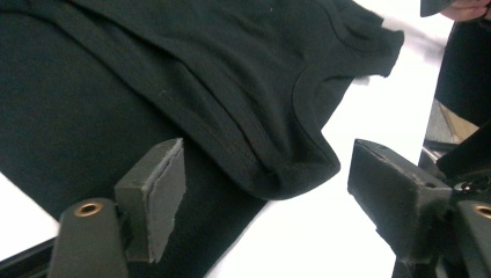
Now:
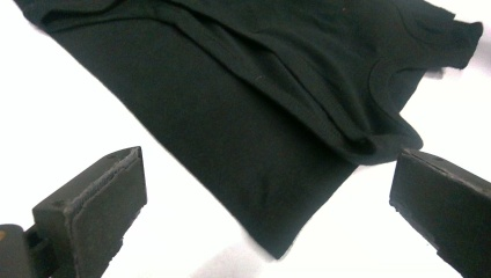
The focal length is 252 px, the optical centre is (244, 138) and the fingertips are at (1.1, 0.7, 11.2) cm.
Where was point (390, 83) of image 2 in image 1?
[316, 95]
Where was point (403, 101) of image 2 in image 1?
[328, 114]
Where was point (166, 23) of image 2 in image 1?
[42, 20]
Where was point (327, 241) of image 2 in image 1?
out of view
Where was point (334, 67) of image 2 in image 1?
[254, 78]
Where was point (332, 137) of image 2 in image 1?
[240, 167]
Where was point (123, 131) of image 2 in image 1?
out of view
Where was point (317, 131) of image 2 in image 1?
[222, 162]
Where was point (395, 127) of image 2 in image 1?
[313, 151]
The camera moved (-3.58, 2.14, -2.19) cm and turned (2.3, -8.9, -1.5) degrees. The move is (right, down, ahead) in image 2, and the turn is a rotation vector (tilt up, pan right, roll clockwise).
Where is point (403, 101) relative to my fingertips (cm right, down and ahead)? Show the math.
In image 1: (328, 114)
Lens distortion: small
Without the rotation = (328, 114) rotated by (-2.3, 8.9, 1.5) degrees = (374, 126)
Disparity in x = 374 - 403 = -29 px
Pixels from centre = 374 - 244 = 130 px
Depth = (focal length × move right - pixels from centre × move ahead) / disparity = (252 × (-3.58) - 130 × (-2.19)) / (-29) = (-902.16 - (-284.7)) / (-29) = -617.46 / (-29) = 21.3 cm
Right of the camera ≈ 13.6 cm
Down from the camera ≈ -3.2 cm
From the fingertips = (right, down, depth) - fingertips = (13.6, -3.2, 21.3) - (1.1, 0.7, 11.2) = (12.5, -3.9, 10.1) cm
Would the fingertips close on that exact spot? no
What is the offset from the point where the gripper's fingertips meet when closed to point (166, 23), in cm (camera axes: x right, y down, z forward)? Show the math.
In image 1: (42, 20)
Lens distortion: small
Without the rotation = (42, 20) rotated by (-2.3, 8.9, 1.5) degrees = (105, 39)
Disparity in x = 105 - 166 = -61 px
Pixels from centre = 105 - 244 = -139 px
Depth = (focal length × move right - pixels from centre × move ahead) / disparity = (252 × (-3.58) - (-139) × (-2.19)) / (-61) = (-902.16 - 304.41) / (-61) = -1206.57 / (-61) = 19.8 cm
Right of the camera = (x - centre x) × depth / focal length = (166 - 244) × 19.8 / 252 = -6.1 cm
Down from the camera = (y - centre y) × depth / focal length = (23 - 138) × 19.8 / 252 = -9.0 cm
From the fingertips = (right, down, depth) - fingertips = (-6.1, -9.0, 19.8) - (1.1, 0.7, 11.2) = (-7.2, -9.7, 8.6) cm
Would the fingertips close on that exact spot? no
